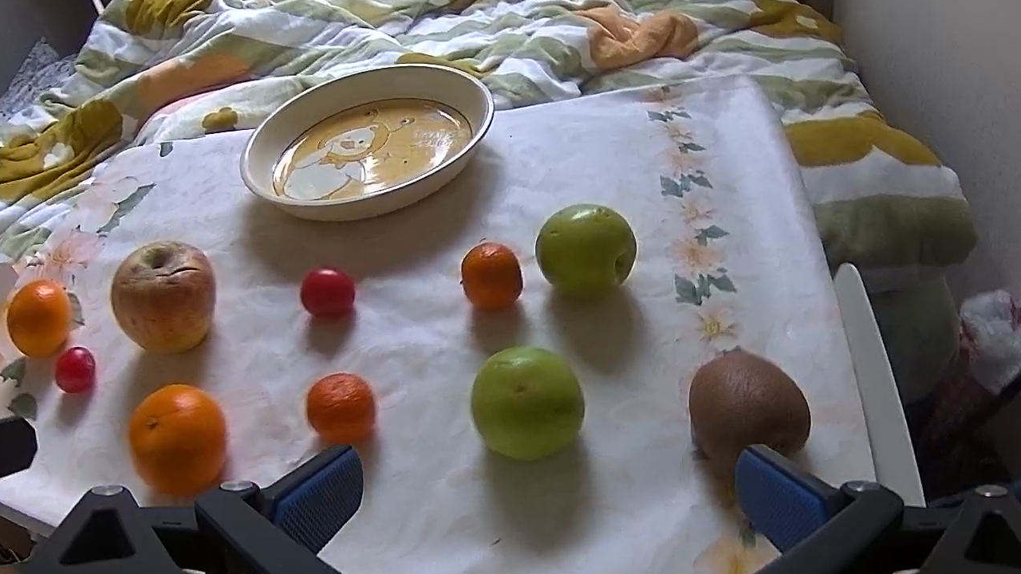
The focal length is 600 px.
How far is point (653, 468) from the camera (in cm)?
26.3
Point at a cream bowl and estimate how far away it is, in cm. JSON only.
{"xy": [447, 87], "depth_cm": 46.3}
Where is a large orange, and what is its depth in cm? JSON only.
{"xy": [176, 425], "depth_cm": 23.8}
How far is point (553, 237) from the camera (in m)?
0.31
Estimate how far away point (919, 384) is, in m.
0.64
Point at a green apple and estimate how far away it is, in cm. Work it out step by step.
Pixel: (526, 396)
Edge pixels: (501, 352), (551, 453)
Span in the image = sqrt((551 - 501)**2 + (453 - 352)**2) = 113 px
Real span ~ 4.9 cm
Distance = focal length * real span / span in the image = 600 * 4.9 / 113 = 26.0 cm
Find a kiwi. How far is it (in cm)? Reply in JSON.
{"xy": [743, 399], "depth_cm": 24.6}
